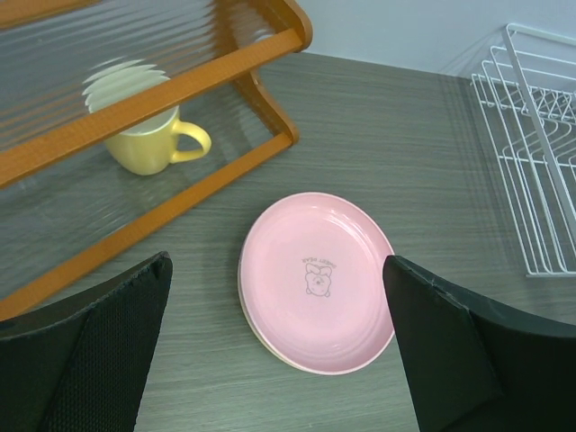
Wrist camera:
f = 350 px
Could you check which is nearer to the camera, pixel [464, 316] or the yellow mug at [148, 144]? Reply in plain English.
Pixel [464, 316], I think.

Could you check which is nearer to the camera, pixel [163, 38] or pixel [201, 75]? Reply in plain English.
Pixel [201, 75], I think.

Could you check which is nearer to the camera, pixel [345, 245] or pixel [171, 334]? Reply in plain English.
Pixel [171, 334], I think.

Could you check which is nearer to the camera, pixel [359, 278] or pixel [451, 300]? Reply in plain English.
Pixel [451, 300], I think.

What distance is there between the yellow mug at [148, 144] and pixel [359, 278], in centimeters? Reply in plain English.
My estimate is 27.4 cm.

